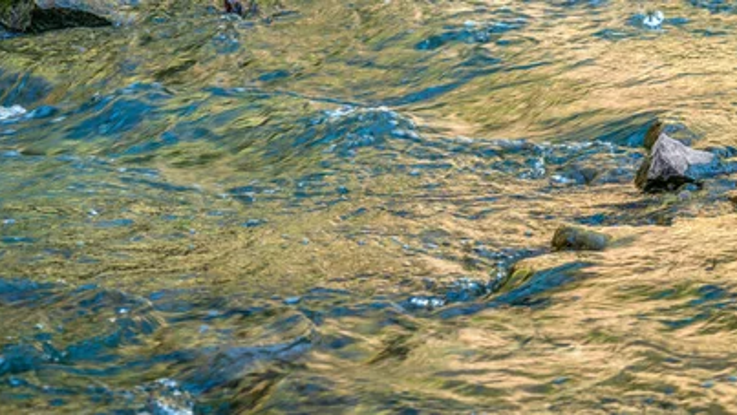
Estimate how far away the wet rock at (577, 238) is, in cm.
502.0
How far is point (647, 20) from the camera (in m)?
10.000
